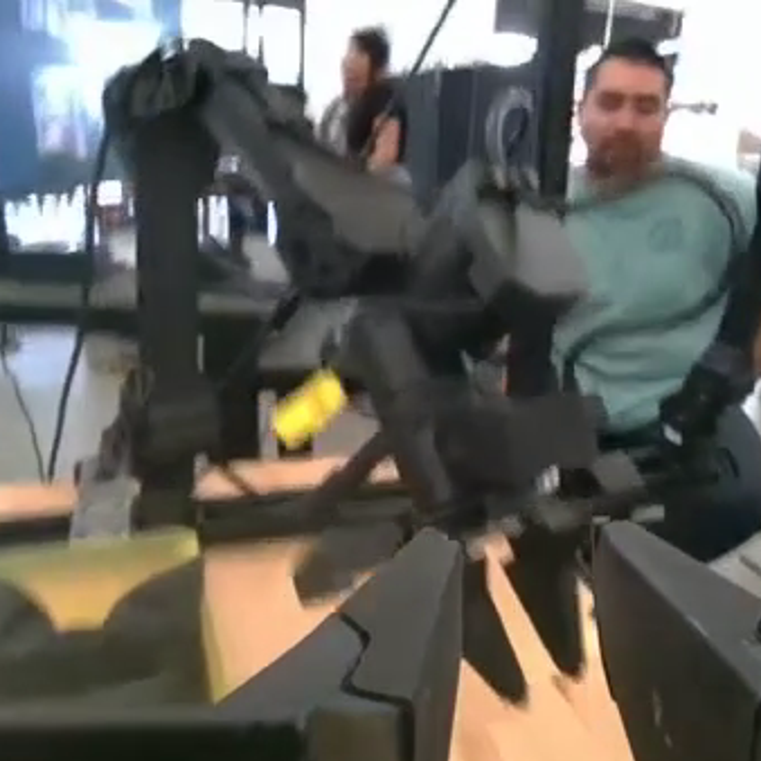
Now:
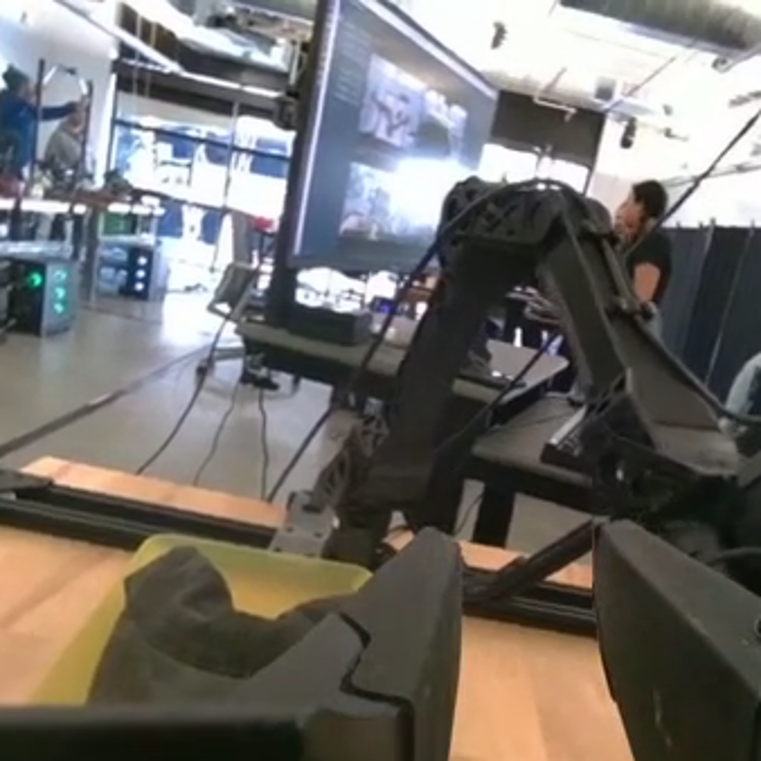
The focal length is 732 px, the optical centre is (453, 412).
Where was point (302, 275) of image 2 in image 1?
[9, 214]
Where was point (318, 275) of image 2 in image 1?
[27, 205]
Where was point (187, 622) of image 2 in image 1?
[8, 656]
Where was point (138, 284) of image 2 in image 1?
out of view
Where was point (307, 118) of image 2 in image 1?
out of view
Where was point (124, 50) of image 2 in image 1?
out of view
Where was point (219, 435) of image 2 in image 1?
out of view
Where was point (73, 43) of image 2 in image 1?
out of view
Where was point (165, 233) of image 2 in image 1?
out of view
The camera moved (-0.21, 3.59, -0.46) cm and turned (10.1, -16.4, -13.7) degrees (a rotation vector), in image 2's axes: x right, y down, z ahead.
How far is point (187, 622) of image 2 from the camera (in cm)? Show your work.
Same point in image 1: (8, 656)
Lens distortion: small
With the camera's turn undone = (8, 656) rotated by (-10.1, 16.4, 13.7) degrees = (186, 682)
Shift in y = 682 − 622 = 60 px
Pixels from centre = 682 − 412 = 270 px
Depth = (focal length × move down − pixels from centre × move ahead) ÷ shift = (732 × 3.59 − 270 × (-0.46)) ÷ 60 = (2627.88 − (-124.2)) ÷ 60 = 2752.08 ÷ 60 = 45.9 cm
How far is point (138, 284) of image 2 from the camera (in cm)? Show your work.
Same point in image 1: out of view, so can't triangulate
Depth by eye ≈ 543.6 cm
